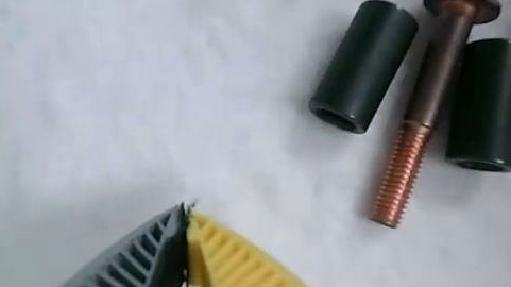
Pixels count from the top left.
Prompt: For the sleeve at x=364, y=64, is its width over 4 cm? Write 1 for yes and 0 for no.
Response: 0

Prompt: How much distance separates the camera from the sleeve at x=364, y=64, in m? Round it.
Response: 0.13 m.

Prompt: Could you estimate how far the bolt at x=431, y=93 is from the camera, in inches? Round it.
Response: 5 in.

